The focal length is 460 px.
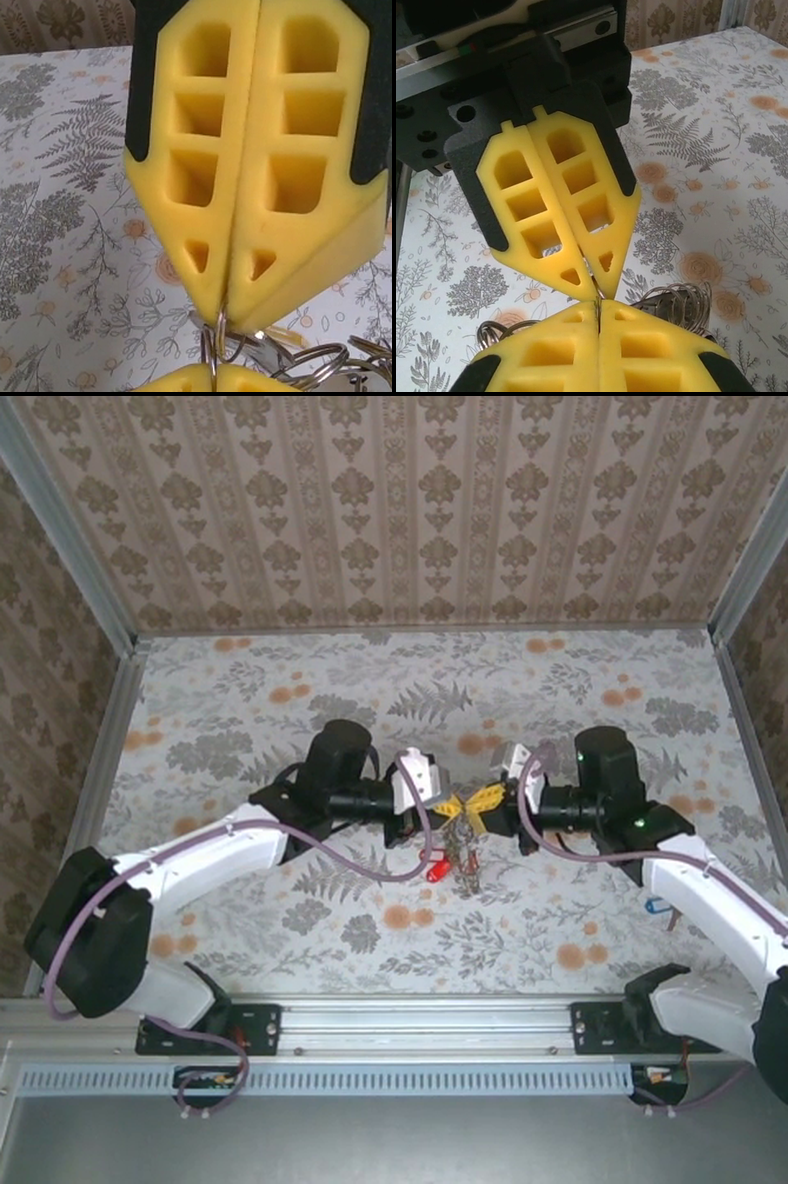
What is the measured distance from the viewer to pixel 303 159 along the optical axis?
7.8 centimetres

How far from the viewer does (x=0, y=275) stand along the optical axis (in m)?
0.367

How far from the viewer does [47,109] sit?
52.9 centimetres

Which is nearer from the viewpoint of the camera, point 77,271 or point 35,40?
point 77,271

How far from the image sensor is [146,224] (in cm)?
38.3

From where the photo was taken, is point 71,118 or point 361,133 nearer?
point 361,133

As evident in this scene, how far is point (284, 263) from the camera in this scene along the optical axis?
0.079 meters

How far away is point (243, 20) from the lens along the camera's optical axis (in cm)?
8.4

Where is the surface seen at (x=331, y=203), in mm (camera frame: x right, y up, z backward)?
(23, -1, -76)

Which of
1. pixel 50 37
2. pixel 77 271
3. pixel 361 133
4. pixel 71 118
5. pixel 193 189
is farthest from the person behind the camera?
pixel 50 37

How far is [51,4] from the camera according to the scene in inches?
25.04

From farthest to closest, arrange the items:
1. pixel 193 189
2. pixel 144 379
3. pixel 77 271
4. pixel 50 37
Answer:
pixel 50 37, pixel 77 271, pixel 144 379, pixel 193 189

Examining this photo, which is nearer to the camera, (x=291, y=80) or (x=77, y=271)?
(x=291, y=80)

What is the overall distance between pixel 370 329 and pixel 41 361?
22.1 cm

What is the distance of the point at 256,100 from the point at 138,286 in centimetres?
27.8

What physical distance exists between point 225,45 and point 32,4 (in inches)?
25.11

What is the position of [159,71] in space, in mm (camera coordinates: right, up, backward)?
(-7, 25, -92)

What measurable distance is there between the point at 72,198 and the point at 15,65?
289 mm

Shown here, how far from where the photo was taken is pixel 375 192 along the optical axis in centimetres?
7.4

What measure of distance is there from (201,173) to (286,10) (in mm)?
34

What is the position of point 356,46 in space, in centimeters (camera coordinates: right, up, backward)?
(2.6, 2.4, -7.5)

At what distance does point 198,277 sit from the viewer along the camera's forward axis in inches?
3.34
